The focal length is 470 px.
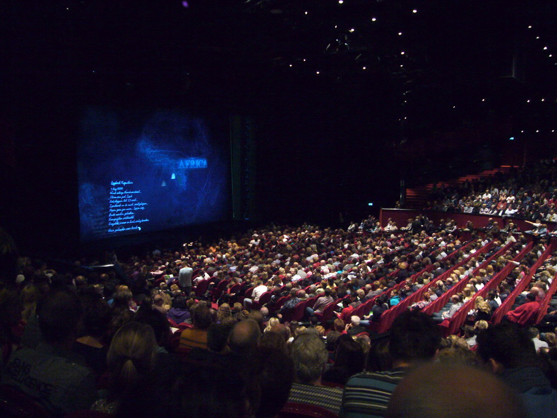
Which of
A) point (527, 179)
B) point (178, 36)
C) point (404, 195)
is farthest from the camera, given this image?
point (404, 195)

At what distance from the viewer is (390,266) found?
35.3 ft

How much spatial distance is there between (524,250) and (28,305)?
11689 millimetres

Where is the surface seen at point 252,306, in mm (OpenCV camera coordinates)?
(-486, 1787, 8727)

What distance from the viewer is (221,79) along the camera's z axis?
15.4 meters

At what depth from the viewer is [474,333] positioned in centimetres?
602

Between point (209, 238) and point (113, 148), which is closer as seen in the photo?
point (113, 148)

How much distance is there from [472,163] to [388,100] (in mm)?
7086

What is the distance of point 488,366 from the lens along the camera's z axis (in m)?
2.38

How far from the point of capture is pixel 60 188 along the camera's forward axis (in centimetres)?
1195

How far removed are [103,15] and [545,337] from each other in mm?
10544

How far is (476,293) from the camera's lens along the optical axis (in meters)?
7.74

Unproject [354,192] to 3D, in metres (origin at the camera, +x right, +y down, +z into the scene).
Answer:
(3.55, -0.75, 22.03)

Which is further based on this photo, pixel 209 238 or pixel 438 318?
pixel 209 238

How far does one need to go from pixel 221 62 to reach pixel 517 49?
8.84 meters

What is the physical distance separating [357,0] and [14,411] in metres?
11.3

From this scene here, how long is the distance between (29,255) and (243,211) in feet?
28.7

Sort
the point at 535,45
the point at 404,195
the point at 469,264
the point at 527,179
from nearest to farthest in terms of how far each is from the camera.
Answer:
the point at 469,264 → the point at 535,45 → the point at 527,179 → the point at 404,195

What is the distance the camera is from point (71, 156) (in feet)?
39.7

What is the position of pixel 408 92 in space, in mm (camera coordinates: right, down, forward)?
(5126, -4591, 18656)

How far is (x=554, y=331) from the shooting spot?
562cm

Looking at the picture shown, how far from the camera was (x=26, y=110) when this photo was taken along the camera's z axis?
1091 centimetres

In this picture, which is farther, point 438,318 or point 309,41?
point 309,41
